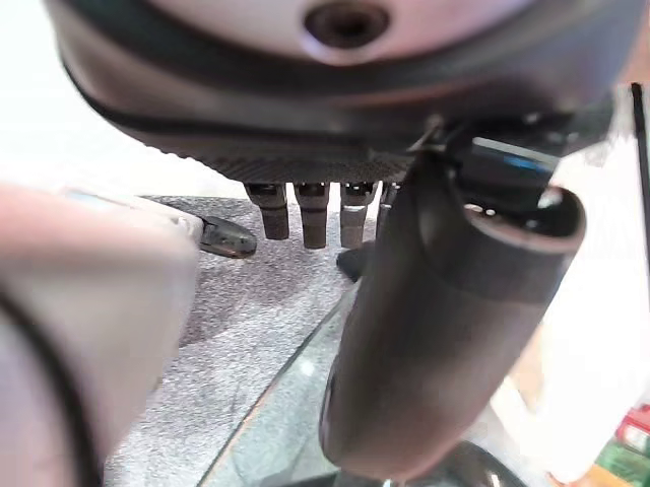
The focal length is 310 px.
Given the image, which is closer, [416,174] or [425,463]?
[416,174]

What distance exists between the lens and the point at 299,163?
7.7 centimetres

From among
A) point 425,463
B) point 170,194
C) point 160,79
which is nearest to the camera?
point 160,79

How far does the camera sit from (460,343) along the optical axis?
0.065 meters

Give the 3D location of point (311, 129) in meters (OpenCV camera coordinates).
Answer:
(-0.005, -0.024, 0.058)

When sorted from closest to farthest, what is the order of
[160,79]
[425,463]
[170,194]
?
1. [160,79]
2. [425,463]
3. [170,194]

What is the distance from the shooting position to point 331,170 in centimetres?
8.3

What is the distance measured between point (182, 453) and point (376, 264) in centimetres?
71.9

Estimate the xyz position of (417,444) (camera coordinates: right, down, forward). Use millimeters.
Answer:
(22, 51, 85)

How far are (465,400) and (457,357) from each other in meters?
0.015

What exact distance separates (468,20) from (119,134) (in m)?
0.649

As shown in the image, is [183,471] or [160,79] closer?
[160,79]

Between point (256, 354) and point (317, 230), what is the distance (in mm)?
517

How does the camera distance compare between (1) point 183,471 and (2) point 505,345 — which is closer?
(2) point 505,345

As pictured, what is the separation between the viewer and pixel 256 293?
609mm

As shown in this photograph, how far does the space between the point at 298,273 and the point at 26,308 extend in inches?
19.21

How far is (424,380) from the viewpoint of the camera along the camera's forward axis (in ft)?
0.237

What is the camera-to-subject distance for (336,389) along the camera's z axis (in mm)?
92

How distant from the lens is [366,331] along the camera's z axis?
78 mm

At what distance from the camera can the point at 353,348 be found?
8.3 centimetres

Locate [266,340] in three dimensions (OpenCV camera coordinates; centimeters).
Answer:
(-14.6, 16.8, 62.7)

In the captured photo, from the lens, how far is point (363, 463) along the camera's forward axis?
0.095 m
